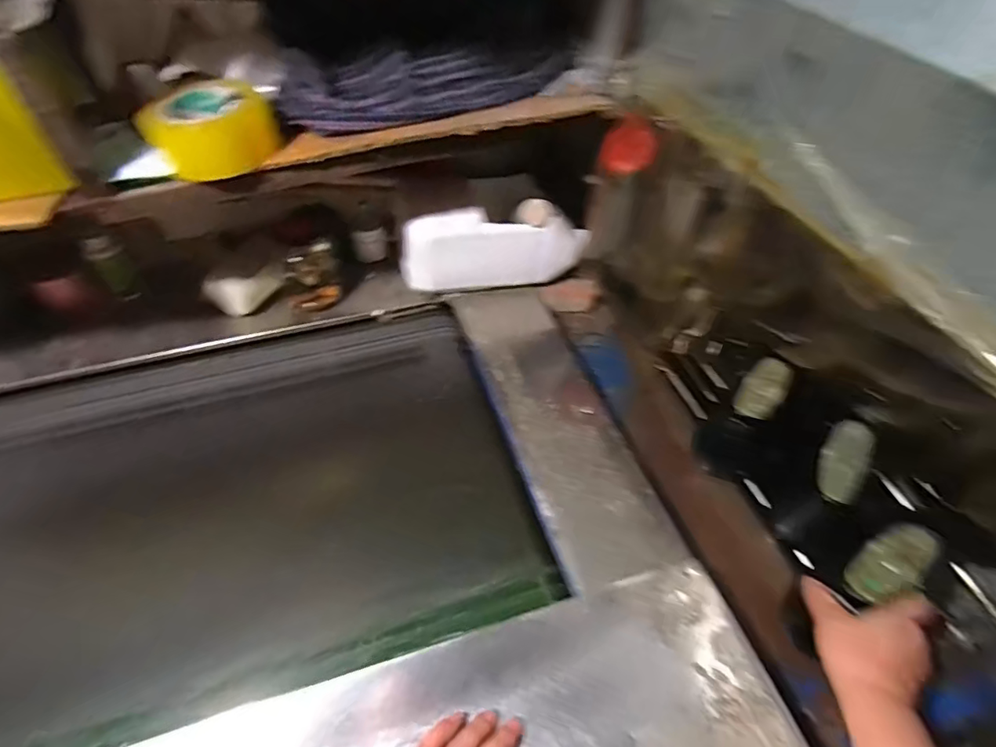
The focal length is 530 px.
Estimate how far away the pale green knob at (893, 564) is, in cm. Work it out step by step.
Endpoints: (924, 526), (862, 601)
Real size ~ 9.2 cm
Size in pixels = sqrt((924 - 862)**2 + (601 - 526)**2) = 97 px
Distance from the camera = focal length * real size / size in pixels = 530 * 9.2 / 97 = 50.3 cm
